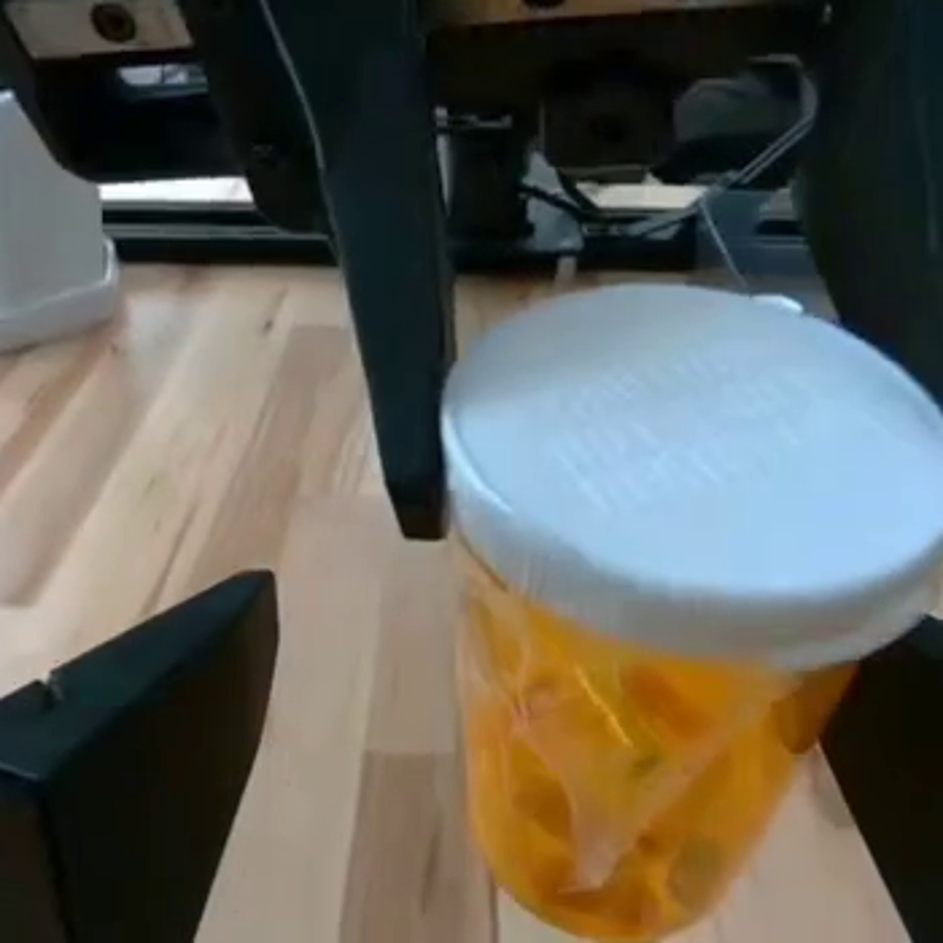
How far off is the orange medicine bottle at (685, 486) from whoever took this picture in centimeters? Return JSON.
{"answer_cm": 6.6}
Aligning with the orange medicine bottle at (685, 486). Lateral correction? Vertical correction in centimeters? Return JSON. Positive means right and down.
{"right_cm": 0.6, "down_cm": -3.1}
